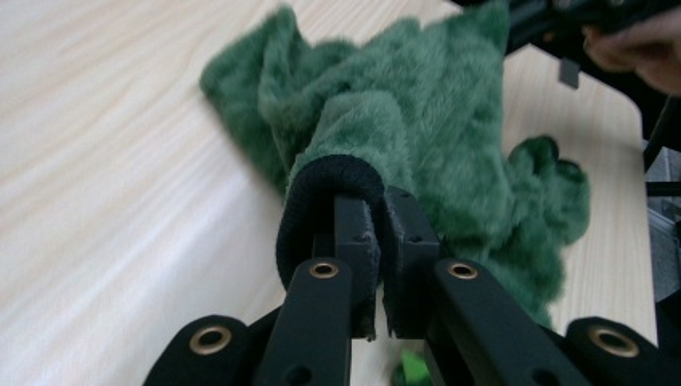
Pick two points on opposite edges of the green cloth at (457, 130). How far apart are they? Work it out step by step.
Physical size ~ 25.1 cm
Edge pixels: (254, 29), (588, 195)
Size in the image = sqrt((588 - 254)**2 + (195 - 29)**2) = 373 px
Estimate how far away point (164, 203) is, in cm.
18.8
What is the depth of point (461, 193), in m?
0.133
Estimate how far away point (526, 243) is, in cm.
18.6
